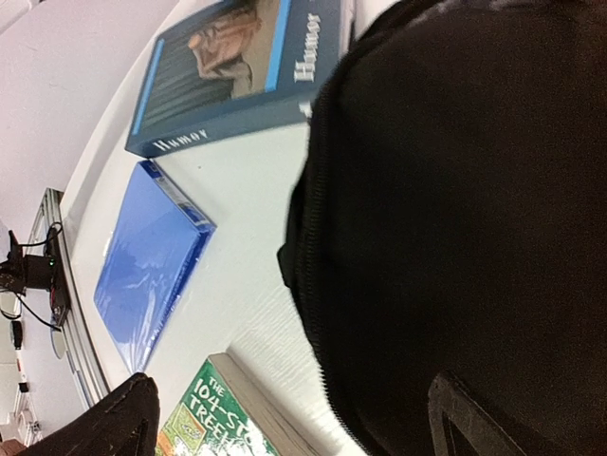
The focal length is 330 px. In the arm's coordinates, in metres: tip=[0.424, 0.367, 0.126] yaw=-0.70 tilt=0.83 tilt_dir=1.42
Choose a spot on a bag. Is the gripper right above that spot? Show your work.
Bag: at (443, 254)
Spot straight below the gripper: (395, 340)
Error right in the image: about 0.039 m
Error up in the image: about 0.047 m
Image right, in the arm's axes = (cos(yaw), sin(yaw)) = (cos(-0.70), sin(-0.70)) = (0.765, -0.644)
Image up, in the arm's axes = (-sin(yaw), cos(yaw)) = (0.644, 0.765)
Move = error right * image right + error up * image up = 0.039 * (0.765, -0.644) + 0.047 * (0.644, 0.765) = (0.060, 0.011) m
Goal = tip + move = (0.424, 0.367) + (0.060, 0.011) = (0.484, 0.378) m
Distance to move = sqrt(0.060^2 + 0.011^2) = 0.061 m
Lined up (within 0.02 m)? 0.061 >= 0.02, so no
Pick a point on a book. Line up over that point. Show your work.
Book: at (243, 66)
Spot straight below the gripper: (395, 340)
Error right in the image: about -0.106 m
Error up in the image: about 0.232 m
Image right, in the arm's axes = (cos(yaw), sin(yaw)) = (cos(-0.70), sin(-0.70)) = (0.765, -0.644)
Image up, in the arm's axes = (-sin(yaw), cos(yaw)) = (0.644, 0.765)
Move = error right * image right + error up * image up = -0.106 * (0.765, -0.644) + 0.232 * (0.644, 0.765) = (0.068, 0.246) m
Goal = tip + move = (0.424, 0.367) + (0.068, 0.246) = (0.492, 0.613) m
Distance to move = sqrt(0.068^2 + 0.246^2) = 0.255 m
Lined up before the move (within 0.02 m)? 0.255 >= 0.02, so no
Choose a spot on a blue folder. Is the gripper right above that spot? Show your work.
Blue folder: at (161, 237)
Spot straight below the gripper: (395, 340)
Error right in the image: about -0.230 m
Error up in the image: about 0.091 m
Image right, in the arm's axes = (cos(yaw), sin(yaw)) = (cos(-0.70), sin(-0.70)) = (0.765, -0.644)
Image up, in the arm's axes = (-sin(yaw), cos(yaw)) = (0.644, 0.765)
Move = error right * image right + error up * image up = -0.230 * (0.765, -0.644) + 0.091 * (0.644, 0.765) = (-0.117, 0.218) m
Goal = tip + move = (0.424, 0.367) + (-0.117, 0.218) = (0.307, 0.585) m
Distance to move = sqrt((-0.117)^2 + 0.218^2) = 0.247 m
Lined up (within 0.02 m)? 0.247 >= 0.02, so no
